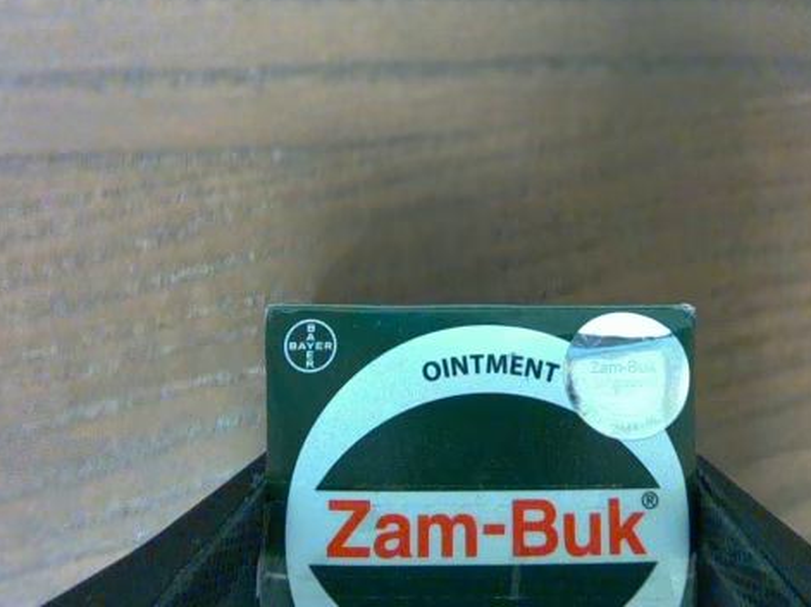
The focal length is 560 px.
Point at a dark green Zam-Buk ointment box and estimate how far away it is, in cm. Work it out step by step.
Position in the image: (481, 470)
Opposite edges: (268, 455), (695, 457)
Size in the image = √((695 - 268)² + (457 - 455)²) = 427 px
Real size ≈ 5.8 cm
Distance = focal length · real size / size in the image = 560 · 5.8 / 427 = 7.6 cm
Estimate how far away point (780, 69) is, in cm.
10.9
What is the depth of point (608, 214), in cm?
10.6
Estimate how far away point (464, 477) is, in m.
0.075
